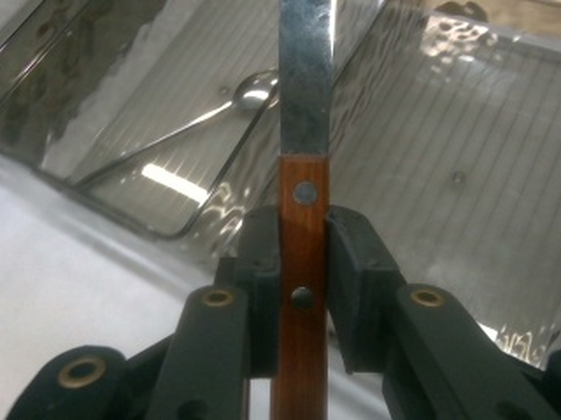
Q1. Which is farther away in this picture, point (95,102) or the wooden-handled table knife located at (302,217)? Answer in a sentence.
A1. Comparing point (95,102) with the wooden-handled table knife located at (302,217), the object at greater depth is point (95,102).

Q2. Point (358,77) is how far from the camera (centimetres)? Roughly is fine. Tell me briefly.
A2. The distance from the camera to point (358,77) is 22 centimetres.

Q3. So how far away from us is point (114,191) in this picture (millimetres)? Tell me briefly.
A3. The z-distance from the camera to point (114,191) is 272 millimetres.

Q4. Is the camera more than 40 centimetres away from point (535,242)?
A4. no

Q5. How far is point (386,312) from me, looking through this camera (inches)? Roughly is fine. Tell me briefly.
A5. Point (386,312) is at a depth of 3 inches.

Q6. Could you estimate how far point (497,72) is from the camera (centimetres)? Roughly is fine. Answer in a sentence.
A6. The estimated depth of point (497,72) from the camera is 27 centimetres.

